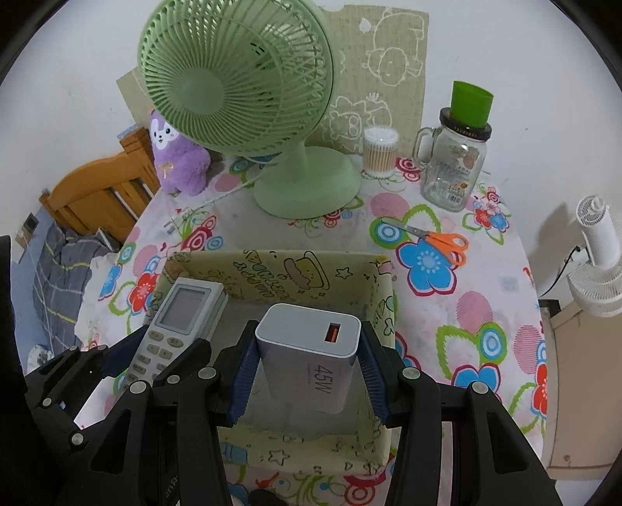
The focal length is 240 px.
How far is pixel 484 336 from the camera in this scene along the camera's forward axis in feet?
0.692

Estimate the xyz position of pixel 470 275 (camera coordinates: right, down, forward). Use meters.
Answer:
(0.203, 0.011, 0.253)

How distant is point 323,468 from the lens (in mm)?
102

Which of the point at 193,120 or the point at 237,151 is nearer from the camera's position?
the point at 193,120

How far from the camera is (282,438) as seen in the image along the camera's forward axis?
137 millimetres

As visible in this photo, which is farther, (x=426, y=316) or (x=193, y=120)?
(x=426, y=316)

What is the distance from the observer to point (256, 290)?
0.225 metres

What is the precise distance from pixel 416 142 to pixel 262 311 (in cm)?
30.8

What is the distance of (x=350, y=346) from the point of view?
0.097 m

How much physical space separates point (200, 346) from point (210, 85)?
0.198m

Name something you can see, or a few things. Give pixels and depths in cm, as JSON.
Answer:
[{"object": "green cup", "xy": [472, 105], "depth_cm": 17.7}, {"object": "floral cloth", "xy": [467, 311], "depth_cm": 23.0}, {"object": "green desk fan", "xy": [249, 97], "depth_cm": 15.4}, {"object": "cotton swab tub", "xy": [379, 152], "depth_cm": 32.3}, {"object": "remote", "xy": [181, 323], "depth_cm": 14.3}]

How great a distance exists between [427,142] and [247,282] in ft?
0.992

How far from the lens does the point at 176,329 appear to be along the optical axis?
0.140 m

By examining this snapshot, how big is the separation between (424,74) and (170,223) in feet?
1.655

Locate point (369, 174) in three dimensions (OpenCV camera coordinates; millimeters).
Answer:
(99, -152, 368)

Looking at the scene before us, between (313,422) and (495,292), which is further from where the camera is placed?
(495,292)

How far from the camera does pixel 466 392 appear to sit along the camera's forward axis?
0.063 meters

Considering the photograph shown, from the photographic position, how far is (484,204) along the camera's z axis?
31.1 cm
